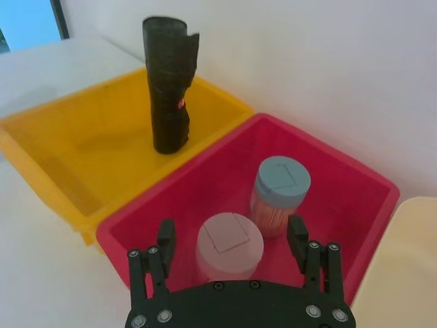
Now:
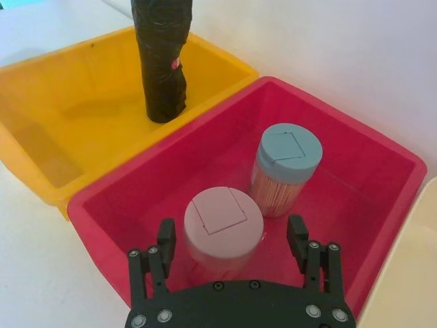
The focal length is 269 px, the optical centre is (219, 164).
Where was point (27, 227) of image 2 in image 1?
[49, 252]
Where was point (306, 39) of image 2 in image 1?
[294, 80]
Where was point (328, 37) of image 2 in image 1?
[311, 79]
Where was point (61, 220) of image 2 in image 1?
[79, 245]
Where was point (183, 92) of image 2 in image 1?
[186, 127]
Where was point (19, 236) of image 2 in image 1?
[42, 260]
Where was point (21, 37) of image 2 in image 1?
[35, 76]
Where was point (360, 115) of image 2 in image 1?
[343, 145]
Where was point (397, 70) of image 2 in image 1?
[371, 108]
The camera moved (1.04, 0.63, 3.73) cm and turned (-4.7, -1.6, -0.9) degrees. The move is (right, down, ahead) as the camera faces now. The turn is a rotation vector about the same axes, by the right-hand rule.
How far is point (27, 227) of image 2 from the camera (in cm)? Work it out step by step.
Same point in image 1: (49, 252)
Lens distortion: small
Corrected for the turn = (49, 252) rotated by (4.7, 1.6, 0.9) degrees = (62, 224)
Disparity in x = 62 - 27 = 35 px
Pixels from centre = 62 - 219 = -157 px
Depth = (focal length * move right - pixels from centre * move ahead) / disparity = (269 * 1.04 - (-157) * 3.73) / 35 = (279.76 - (-585.61)) / 35 = 865.37 / 35 = 24.7 cm
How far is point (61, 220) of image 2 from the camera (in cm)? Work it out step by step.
Same point in image 1: (79, 245)
Lens distortion: small
Corrected for the turn = (79, 245) rotated by (4.7, 1.6, 0.9) degrees = (90, 218)
Disparity in x = 90 - 61 = 29 px
Pixels from centre = 90 - 219 = -129 px
Depth = (focal length * move right - pixels from centre * move ahead) / disparity = (269 * 1.04 - (-129) * 3.73) / 29 = (279.76 - (-481.17)) / 29 = 760.93 / 29 = 26.2 cm
